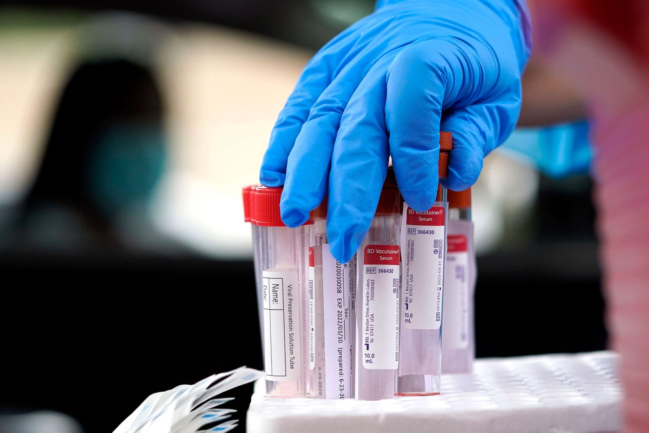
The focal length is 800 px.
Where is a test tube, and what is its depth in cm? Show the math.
Position in the image: (422, 289)
Edge pixels: (415, 395), (442, 132)
Span in pixels = sqrt((442 - 415)**2 + (395 - 132)**2) = 264 px
True span ~ 10.0 cm
Distance = focal length * true span / span in pixels = 800 * 10.0 / 264 = 30.3 cm
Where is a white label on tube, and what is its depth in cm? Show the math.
Position in the image: (337, 326)
Edge pixels: (328, 244), (340, 398)
Span in pixels = sqrt((340 - 328)**2 + (398 - 244)**2) = 154 px
True span ~ 5.8 cm
Distance = focal length * true span / span in pixels = 800 * 5.8 / 154 = 30.1 cm
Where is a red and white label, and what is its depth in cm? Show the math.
Position in the image: (423, 267)
Edge pixels: (422, 328), (426, 211)
Span in pixels = sqrt((426 - 422)**2 + (328 - 211)**2) = 117 px
True span ~ 4.4 cm
Distance = focal length * true span / span in pixels = 800 * 4.4 / 117 = 30.1 cm
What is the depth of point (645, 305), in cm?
19.5
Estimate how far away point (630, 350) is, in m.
0.198
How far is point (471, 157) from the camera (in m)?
0.306
